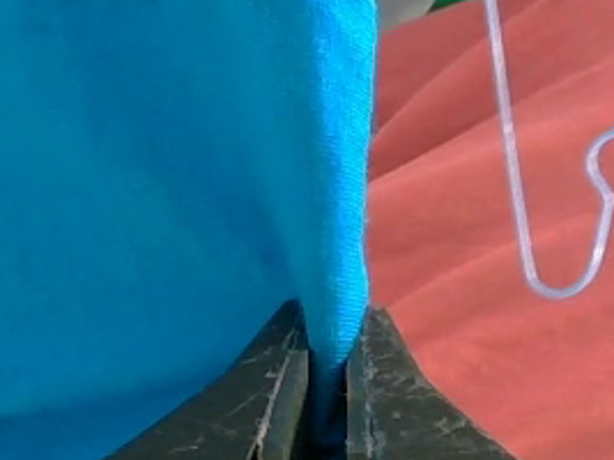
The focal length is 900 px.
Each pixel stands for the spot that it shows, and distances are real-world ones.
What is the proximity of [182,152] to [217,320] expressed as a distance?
0.031 m

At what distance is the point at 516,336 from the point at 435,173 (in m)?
0.145

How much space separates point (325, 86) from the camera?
144mm

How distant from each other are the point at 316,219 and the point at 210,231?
0.103 ft

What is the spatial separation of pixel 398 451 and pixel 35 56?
0.122 metres

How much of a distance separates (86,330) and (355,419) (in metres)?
0.085

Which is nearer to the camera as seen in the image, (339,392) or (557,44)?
(339,392)

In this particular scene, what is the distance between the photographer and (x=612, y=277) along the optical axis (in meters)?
0.567

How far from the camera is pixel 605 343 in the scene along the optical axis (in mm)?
548

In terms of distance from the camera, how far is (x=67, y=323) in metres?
0.168

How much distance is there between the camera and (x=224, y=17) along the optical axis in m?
0.157

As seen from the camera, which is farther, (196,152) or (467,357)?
(467,357)

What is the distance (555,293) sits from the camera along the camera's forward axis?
0.574m

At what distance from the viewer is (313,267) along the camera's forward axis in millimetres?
131

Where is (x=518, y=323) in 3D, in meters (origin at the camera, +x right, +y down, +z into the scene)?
(0.138, 0.061, 0.579)

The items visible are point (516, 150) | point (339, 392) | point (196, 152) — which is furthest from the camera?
point (516, 150)

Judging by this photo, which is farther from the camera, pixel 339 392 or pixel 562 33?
pixel 562 33

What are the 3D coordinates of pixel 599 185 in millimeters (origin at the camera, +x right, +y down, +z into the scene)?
(199, -30, 600)

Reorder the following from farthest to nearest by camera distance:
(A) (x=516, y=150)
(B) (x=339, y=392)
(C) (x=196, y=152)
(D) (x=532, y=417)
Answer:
(A) (x=516, y=150)
(D) (x=532, y=417)
(C) (x=196, y=152)
(B) (x=339, y=392)

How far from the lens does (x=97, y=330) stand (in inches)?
6.54

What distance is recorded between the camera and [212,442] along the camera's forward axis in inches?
3.48

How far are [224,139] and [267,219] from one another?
0.017 meters

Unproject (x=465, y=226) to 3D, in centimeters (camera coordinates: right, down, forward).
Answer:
(11.4, -0.2, 64.1)
